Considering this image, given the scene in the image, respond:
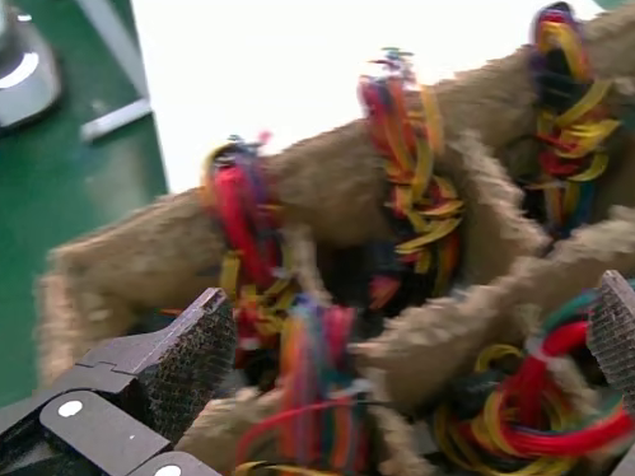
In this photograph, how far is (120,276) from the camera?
26.7 centimetres

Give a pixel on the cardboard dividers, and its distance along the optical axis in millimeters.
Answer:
(517, 292), 226 millimeters

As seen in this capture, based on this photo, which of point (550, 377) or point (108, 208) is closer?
point (550, 377)

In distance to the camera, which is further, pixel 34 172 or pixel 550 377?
pixel 34 172

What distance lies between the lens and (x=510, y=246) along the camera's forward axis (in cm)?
23.8

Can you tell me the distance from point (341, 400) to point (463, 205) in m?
0.12

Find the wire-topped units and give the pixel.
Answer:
(541, 401)

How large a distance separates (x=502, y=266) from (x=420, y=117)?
0.08m

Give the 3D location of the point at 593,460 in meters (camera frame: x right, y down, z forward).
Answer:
(0.103, 0.083, 0.195)

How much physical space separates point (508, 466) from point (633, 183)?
0.520ft

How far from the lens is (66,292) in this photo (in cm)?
24.8

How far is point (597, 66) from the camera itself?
0.885 feet

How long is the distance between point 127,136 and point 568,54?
1850mm

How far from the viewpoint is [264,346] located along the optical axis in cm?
25.0

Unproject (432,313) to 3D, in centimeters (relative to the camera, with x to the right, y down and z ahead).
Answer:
(4.7, 3.1, 22.4)

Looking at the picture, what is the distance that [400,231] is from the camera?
0.867 feet

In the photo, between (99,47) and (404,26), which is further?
(99,47)

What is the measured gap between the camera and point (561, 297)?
0.24m

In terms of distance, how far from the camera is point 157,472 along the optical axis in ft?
0.26
